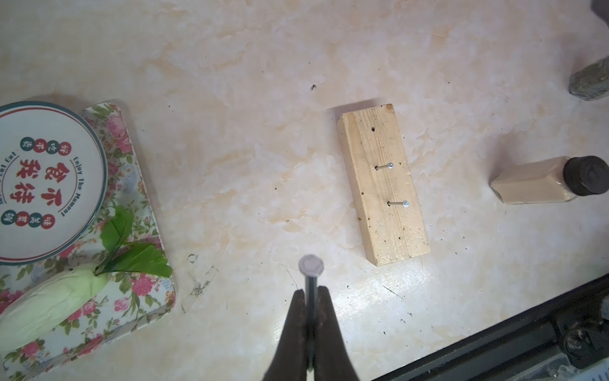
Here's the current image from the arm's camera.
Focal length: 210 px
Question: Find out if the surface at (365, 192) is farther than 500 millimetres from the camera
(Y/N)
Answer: N

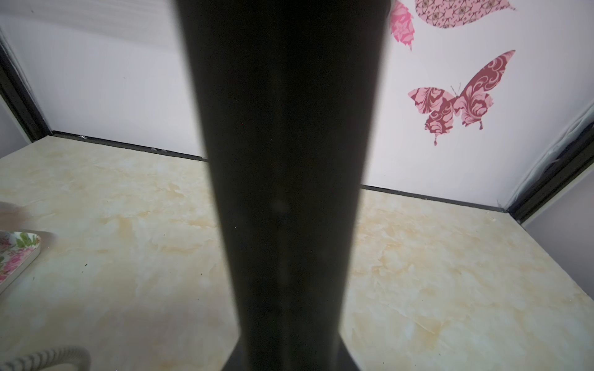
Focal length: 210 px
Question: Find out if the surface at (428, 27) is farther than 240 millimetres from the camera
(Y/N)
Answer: Y

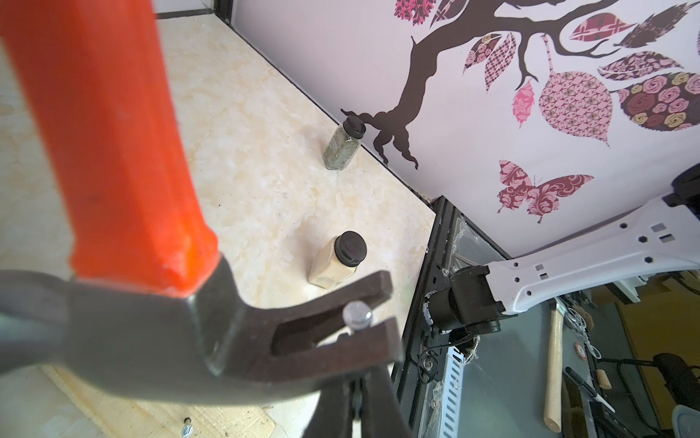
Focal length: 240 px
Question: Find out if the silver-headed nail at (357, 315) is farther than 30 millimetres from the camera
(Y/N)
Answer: Y

